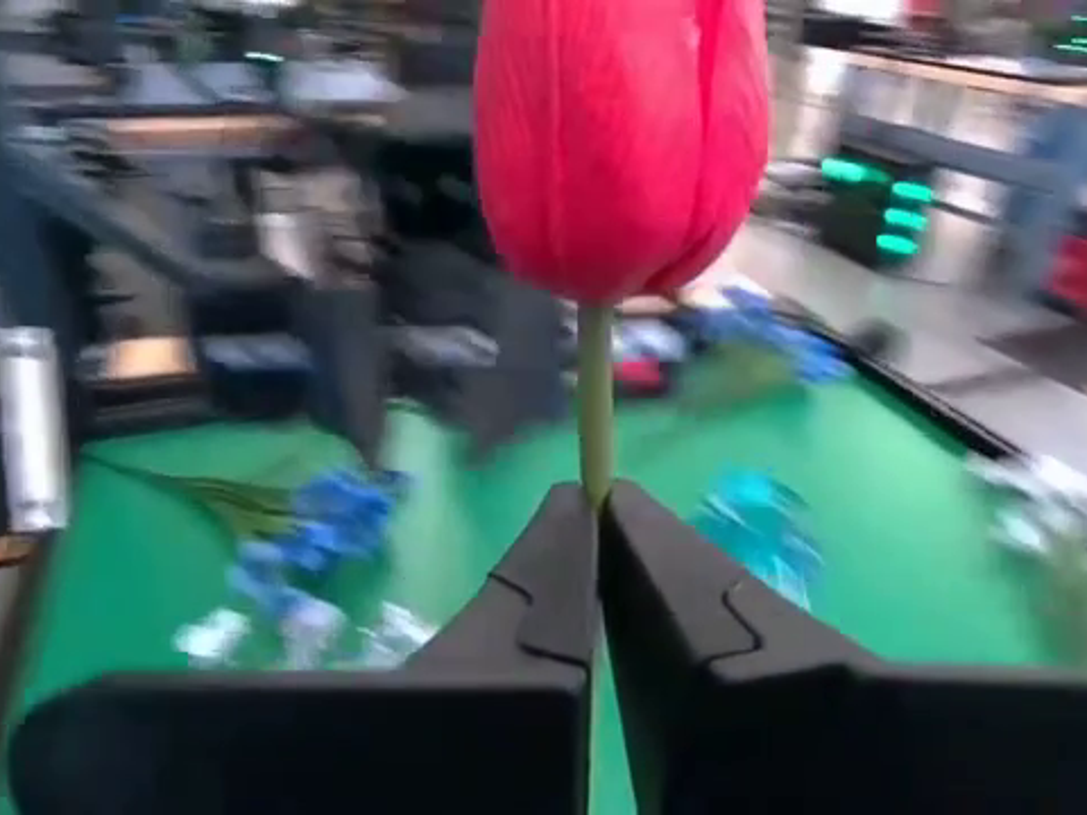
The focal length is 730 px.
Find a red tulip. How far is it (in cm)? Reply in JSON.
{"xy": [617, 80], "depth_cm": 8.3}
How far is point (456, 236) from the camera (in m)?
0.275
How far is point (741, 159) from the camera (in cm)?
9.1
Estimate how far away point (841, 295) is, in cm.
351.6
